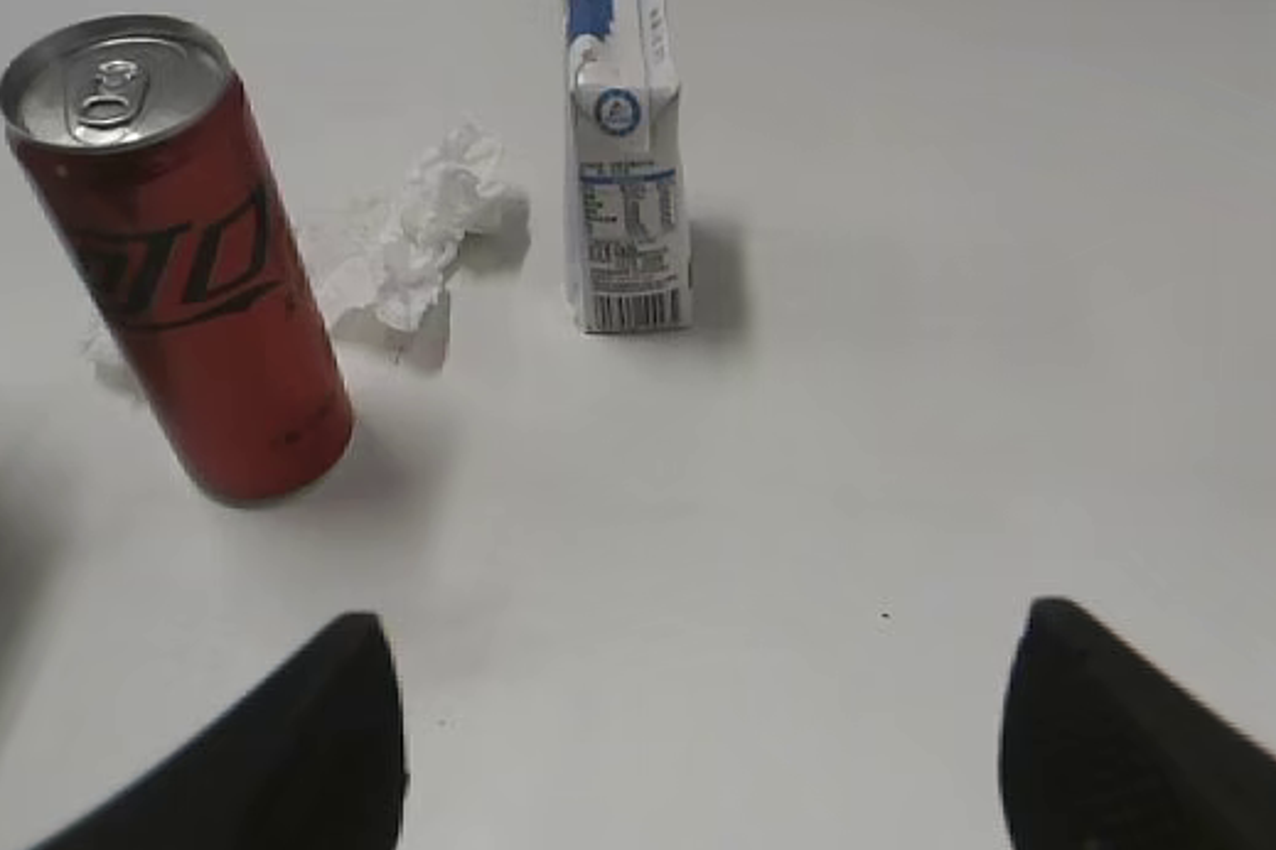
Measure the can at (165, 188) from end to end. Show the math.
Real size ≈ 14.3 cm
Opposite edges: (78, 25), (320, 475)
Size in pixels = sqrt((320 - 78)^2 + (475 - 25)^2) = 511 px
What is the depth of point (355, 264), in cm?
42.4
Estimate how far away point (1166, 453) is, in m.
0.40
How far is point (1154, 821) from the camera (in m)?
0.09
